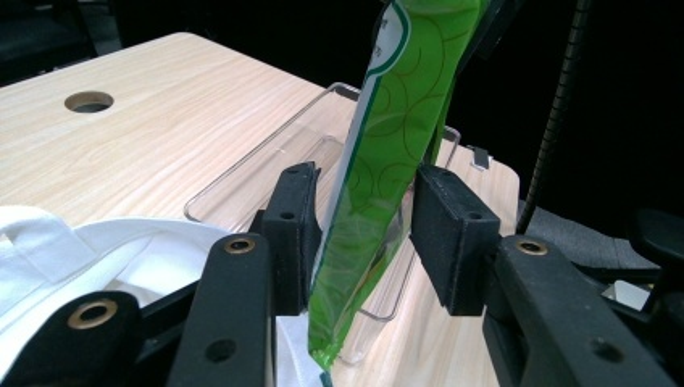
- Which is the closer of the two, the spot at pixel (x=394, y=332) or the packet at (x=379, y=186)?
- Of the spot at pixel (x=394, y=332) and the packet at (x=379, y=186), nearest the camera position is the packet at (x=379, y=186).
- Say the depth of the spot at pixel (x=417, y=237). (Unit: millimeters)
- The range from the camera to the spot at pixel (x=417, y=237) is 108 mm.
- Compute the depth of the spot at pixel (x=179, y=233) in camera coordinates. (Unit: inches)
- In this image, the depth of the spot at pixel (x=179, y=233) is roughly 7.9 in.
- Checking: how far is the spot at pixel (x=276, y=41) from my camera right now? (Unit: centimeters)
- Along the camera's viewing axis, the spot at pixel (x=276, y=41) is 124.3 cm out.
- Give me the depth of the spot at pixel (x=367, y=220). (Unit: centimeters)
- The camera sees the spot at pixel (x=367, y=220) at a depth of 10.9 cm.
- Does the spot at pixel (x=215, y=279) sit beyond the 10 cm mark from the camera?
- No
